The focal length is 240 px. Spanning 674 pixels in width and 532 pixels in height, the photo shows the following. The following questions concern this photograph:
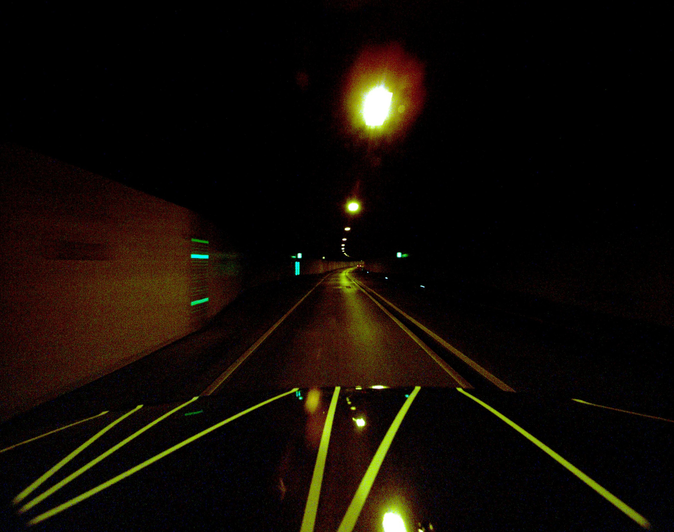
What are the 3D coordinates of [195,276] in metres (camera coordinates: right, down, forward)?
(-3.05, 0.16, 5.07)

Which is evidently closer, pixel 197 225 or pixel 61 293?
pixel 61 293

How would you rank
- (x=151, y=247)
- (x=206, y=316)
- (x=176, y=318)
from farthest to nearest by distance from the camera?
(x=206, y=316), (x=176, y=318), (x=151, y=247)

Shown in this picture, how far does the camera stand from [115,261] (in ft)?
10.8

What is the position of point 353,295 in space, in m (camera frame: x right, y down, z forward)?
(0.79, 1.44, 12.58)

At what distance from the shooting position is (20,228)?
2286 mm

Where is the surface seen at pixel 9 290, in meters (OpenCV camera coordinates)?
(-3.07, 0.20, 2.21)

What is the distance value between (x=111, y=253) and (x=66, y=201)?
2.52 feet

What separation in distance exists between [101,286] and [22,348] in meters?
0.95

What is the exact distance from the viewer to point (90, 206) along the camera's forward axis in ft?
9.67

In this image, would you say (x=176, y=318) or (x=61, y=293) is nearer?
(x=61, y=293)

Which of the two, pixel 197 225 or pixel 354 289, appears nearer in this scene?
pixel 197 225

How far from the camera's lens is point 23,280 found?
231 cm

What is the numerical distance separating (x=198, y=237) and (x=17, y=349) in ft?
11.2

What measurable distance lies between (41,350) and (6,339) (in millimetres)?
310

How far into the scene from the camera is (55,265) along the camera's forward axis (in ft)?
8.47

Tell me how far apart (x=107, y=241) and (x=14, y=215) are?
92 centimetres

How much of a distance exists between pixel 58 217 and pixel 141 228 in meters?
1.10

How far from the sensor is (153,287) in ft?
12.9

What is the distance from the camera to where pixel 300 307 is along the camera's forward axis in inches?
378

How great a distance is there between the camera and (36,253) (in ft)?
7.92

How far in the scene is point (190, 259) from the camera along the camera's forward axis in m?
4.95

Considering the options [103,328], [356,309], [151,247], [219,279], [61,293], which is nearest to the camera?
[61,293]
